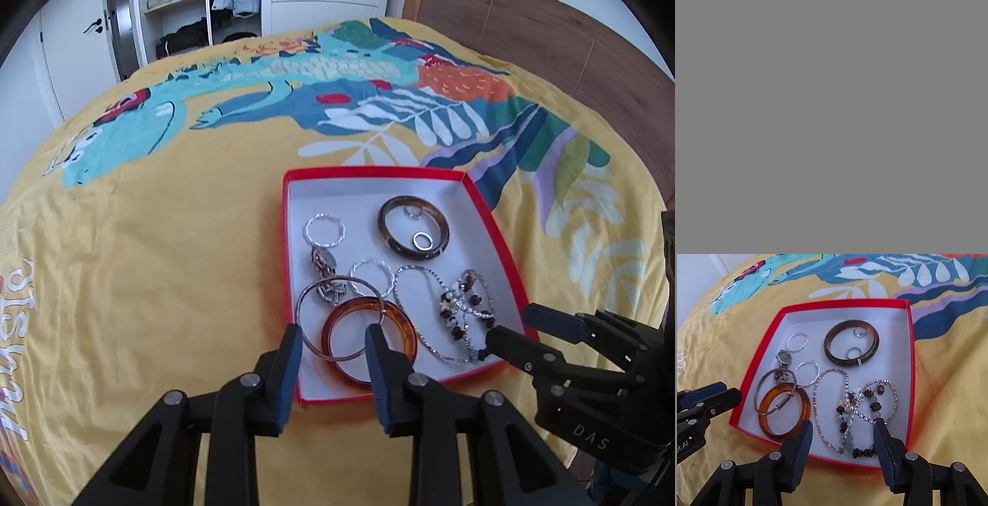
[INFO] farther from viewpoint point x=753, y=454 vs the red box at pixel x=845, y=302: The red box at pixel x=845, y=302
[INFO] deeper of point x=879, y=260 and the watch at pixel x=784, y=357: Point x=879, y=260
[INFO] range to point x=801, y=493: 13.5 centimeters
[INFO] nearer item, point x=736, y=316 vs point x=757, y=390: Point x=757, y=390
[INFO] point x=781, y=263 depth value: 52.1 centimeters
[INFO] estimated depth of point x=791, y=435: 17.6 centimeters
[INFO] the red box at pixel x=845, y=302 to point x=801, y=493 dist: 24.6 centimeters
